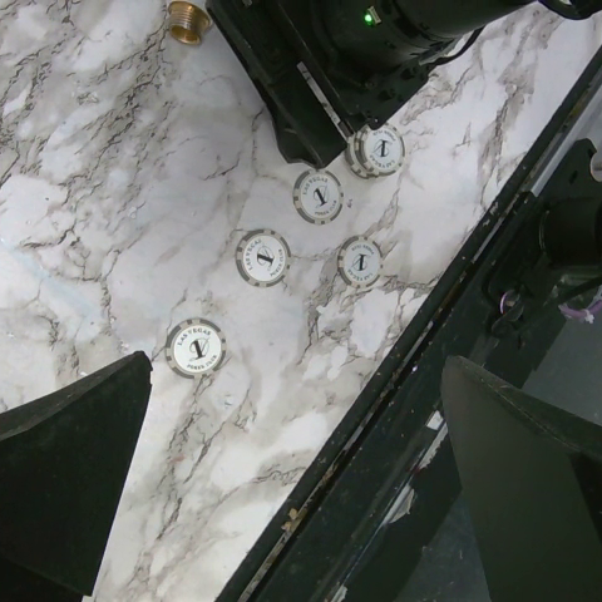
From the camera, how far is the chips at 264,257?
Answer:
34.2 centimetres
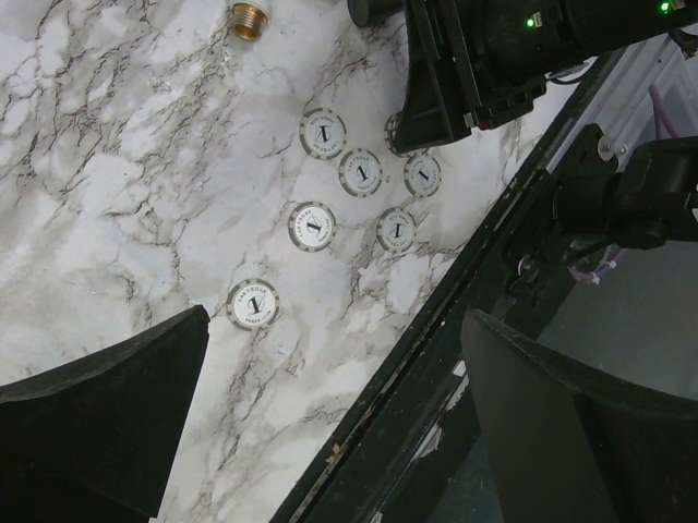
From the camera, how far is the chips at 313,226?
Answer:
34.1 centimetres
